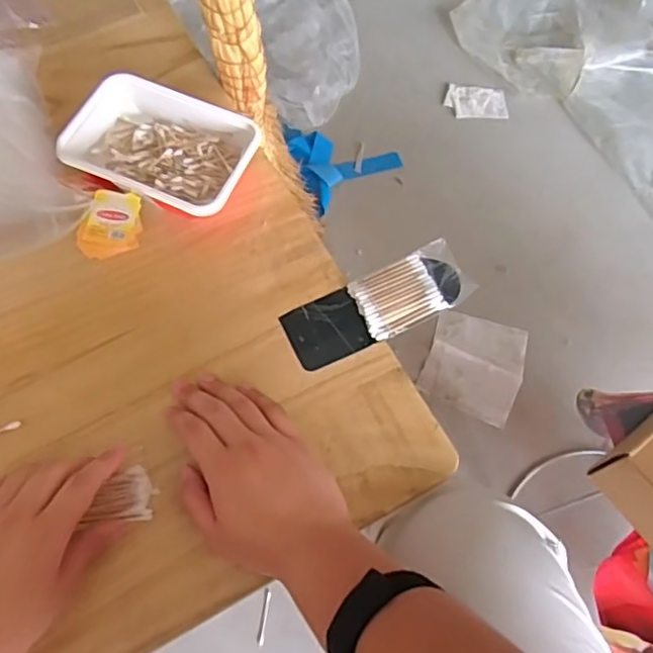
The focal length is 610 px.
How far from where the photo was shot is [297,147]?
118.9 centimetres

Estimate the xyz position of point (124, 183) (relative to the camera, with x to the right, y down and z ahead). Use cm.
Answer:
(-18.4, -13.0, 55.8)

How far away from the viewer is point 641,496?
49.7 centimetres

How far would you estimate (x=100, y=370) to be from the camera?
0.518m

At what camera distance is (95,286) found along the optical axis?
1.778 ft

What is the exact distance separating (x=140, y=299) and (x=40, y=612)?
0.256 metres

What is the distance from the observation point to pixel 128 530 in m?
0.460

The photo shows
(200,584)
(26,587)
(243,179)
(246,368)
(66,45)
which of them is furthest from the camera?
(66,45)

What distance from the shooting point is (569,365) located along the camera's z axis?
1.013 metres

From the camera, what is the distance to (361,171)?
117.2 cm

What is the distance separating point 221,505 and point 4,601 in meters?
0.142

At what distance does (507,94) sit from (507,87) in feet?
0.055

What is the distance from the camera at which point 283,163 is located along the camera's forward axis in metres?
1.015

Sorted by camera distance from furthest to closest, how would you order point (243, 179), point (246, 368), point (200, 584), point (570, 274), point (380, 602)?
point (570, 274), point (243, 179), point (246, 368), point (200, 584), point (380, 602)

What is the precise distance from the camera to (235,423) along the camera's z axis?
45.6 cm

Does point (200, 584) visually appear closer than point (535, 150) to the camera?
Yes

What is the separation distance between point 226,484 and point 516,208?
0.879 metres

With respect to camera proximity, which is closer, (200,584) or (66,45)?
(200,584)

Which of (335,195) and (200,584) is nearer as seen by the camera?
(200,584)

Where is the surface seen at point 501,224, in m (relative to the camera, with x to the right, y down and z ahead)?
(0.322, -0.186, 1.124)

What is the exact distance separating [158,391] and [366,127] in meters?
0.856

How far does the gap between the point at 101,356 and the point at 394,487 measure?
10.57 inches

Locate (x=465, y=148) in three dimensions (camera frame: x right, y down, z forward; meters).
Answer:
(0.271, -0.347, 1.193)
